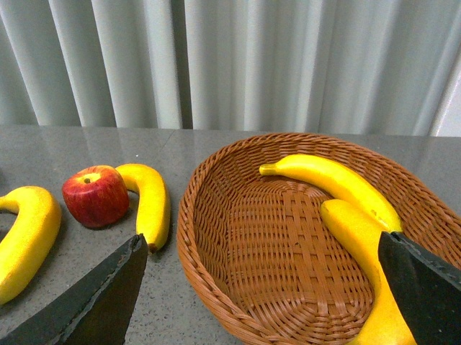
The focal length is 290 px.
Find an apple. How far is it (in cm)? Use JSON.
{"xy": [95, 193], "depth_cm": 31.7}
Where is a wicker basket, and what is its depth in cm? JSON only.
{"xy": [264, 266], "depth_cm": 28.0}
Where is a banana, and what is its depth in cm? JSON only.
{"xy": [27, 242], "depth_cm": 27.3}
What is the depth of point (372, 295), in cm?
25.3
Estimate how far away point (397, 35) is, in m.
0.54
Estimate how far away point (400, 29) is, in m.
0.54
